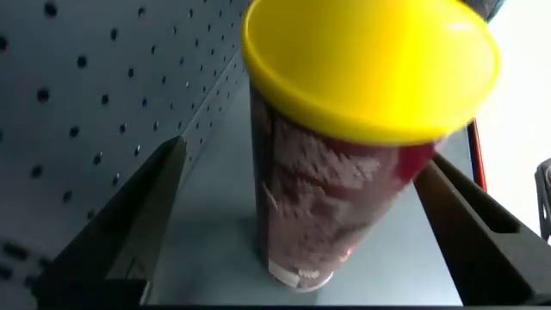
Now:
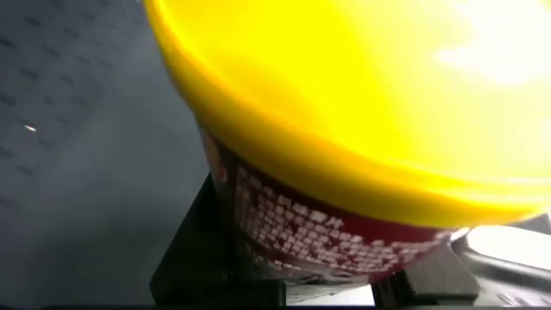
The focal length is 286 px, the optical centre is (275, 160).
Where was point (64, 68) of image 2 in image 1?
[198, 120]
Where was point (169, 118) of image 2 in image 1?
hidden
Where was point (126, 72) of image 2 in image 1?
[239, 121]
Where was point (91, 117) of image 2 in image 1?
[214, 161]
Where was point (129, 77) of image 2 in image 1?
[242, 125]
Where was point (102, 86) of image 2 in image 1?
[221, 133]
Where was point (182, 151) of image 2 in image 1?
hidden
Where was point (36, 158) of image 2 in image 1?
[176, 195]
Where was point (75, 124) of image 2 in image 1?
[202, 167]
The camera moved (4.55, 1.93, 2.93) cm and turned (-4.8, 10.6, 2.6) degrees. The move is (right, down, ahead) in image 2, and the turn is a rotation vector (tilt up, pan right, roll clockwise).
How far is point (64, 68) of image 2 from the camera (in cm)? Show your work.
Same point in image 1: (198, 120)
Lens distortion: small
Corrected for the turn = (198, 120) rotated by (4.8, -10.6, -2.6) degrees = (133, 96)
Parallax in x = 133 - 64 = 69 px
Pixels from centre = 133 - 275 = -142 px
Depth = (focal length * move right - pixels from centre * move ahead) / parallax = (286 * 4.55 - (-142) * 2.93) / 69 = (1301.3 - (-416.06)) / 69 = 1717.36 / 69 = 24.9 cm
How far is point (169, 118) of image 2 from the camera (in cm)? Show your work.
Same point in image 1: hidden, so can't triangulate
Depth by eye ~ 26.9 cm
